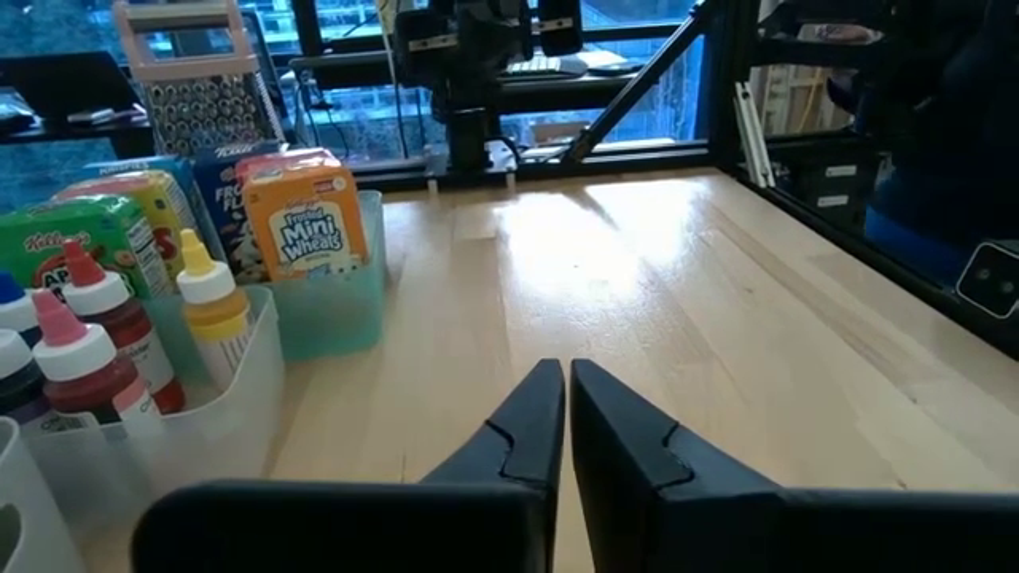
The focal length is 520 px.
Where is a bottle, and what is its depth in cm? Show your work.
Position in the image: (104, 304)
Edges: (66, 259), (184, 395)
Size in the image = sqrt((184 - 66)^2 + (395 - 259)^2) = 180 px
True size: about 10.7 cm
Depth = focal length * true size / size in the image = 520 * 10.7 / 180 = 30.9 cm
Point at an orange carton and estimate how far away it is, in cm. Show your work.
Position in the image: (303, 207)
Edges: (252, 226), (359, 207)
Size in the image = sqrt((359 - 252)^2 + (226 - 207)^2) = 109 px
True size: about 7.4 cm
Depth = focal length * true size / size in the image = 520 * 7.4 / 109 = 35.3 cm
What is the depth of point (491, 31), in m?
0.479
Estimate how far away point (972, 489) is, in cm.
25.3
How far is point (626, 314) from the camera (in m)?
0.411
